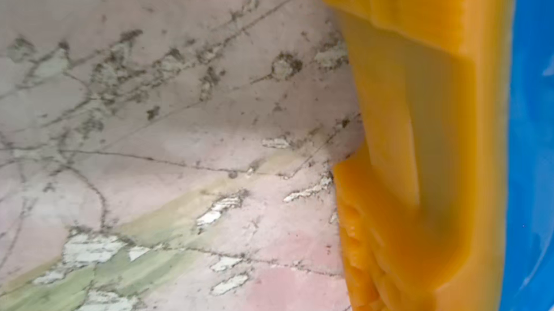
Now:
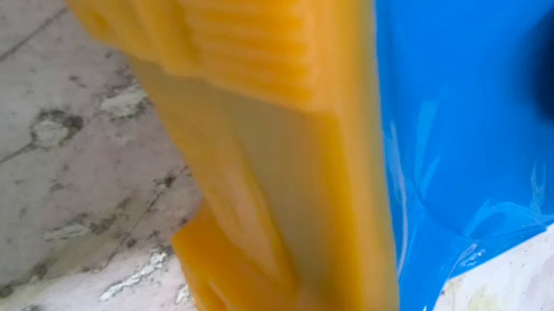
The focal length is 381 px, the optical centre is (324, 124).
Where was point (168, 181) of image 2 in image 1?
[344, 122]
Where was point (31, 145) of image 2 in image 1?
[270, 75]
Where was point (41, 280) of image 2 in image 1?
[253, 173]
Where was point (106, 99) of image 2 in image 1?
[319, 52]
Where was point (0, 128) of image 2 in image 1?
[257, 59]
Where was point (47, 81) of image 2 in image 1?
[289, 33]
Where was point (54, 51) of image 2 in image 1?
[297, 13]
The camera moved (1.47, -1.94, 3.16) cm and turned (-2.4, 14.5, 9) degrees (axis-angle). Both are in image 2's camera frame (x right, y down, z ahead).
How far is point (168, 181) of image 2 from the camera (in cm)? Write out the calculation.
Same point in image 1: (344, 122)
Lens distortion: small
With the camera's turn undone = (344, 122) rotated by (2.4, -14.5, -9) degrees = (245, 110)
Parallax in x = 245 - 168 = 77 px
Pixels from centre = 245 - 324 = -79 px
Depth = (focal length * move right - pixels from centre * move ahead) / parallax = (381 * 1.47 - (-79) * 3.16) / 77 = (560.07 - (-249.64)) / 77 = 809.71 / 77 = 10.5 cm
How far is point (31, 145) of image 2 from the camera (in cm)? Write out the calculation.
Same point in image 1: (270, 75)
Lens distortion: small
With the camera's turn undone = (270, 75) rotated by (2.4, -14.5, -9) degrees = (156, 72)
Parallax in x = 156 - 31 = 125 px
Pixels from centre = 156 - 324 = -168 px
Depth = (focal length * move right - pixels from centre * move ahead) / parallax = (381 * 1.47 - (-168) * 3.16) / 125 = (560.07 - (-530.88)) / 125 = 1090.95 / 125 = 8.7 cm
